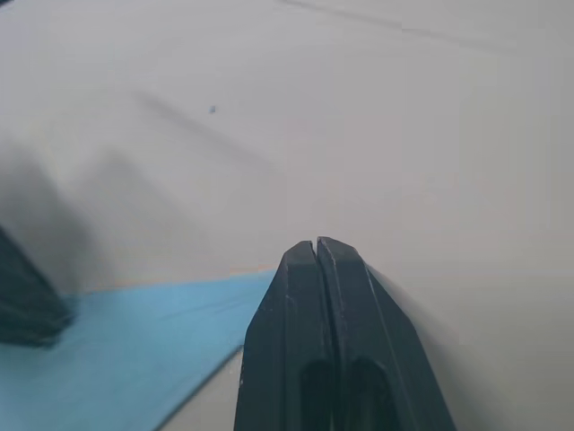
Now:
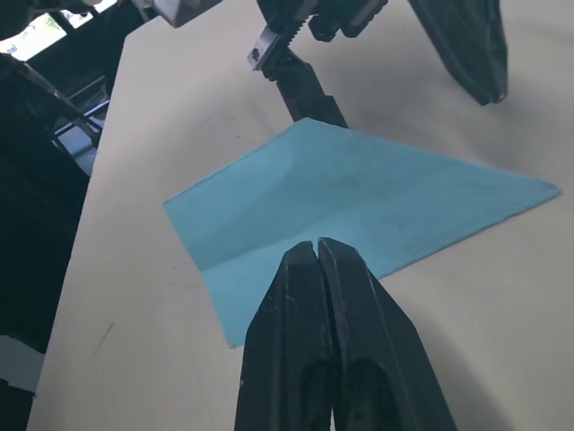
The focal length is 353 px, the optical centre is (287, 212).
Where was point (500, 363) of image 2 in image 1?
out of view
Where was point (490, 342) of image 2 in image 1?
out of view
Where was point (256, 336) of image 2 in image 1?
on the gripper
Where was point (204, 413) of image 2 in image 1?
out of view
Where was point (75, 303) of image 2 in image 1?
out of view
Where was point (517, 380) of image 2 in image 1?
out of view
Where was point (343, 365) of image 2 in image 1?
on the gripper
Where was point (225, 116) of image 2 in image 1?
out of view
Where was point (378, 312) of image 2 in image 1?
on the gripper
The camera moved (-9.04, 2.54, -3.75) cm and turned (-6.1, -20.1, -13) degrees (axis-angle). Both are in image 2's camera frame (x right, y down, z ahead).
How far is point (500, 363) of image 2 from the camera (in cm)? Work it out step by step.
In image 1: out of view, so can't triangulate
Estimated depth ≈ 11.0 cm
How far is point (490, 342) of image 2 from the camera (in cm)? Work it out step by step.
In image 1: out of view, so can't triangulate
Estimated depth ≈ 11.3 cm
